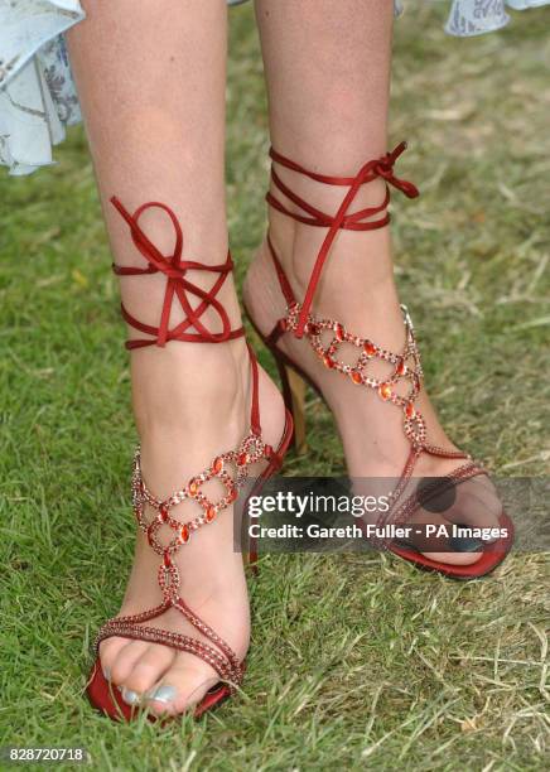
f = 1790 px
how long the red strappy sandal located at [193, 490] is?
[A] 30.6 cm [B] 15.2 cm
A

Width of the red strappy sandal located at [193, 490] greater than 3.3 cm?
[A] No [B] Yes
B

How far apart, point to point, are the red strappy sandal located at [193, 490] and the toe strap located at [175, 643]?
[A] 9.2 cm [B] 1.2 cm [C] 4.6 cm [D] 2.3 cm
A

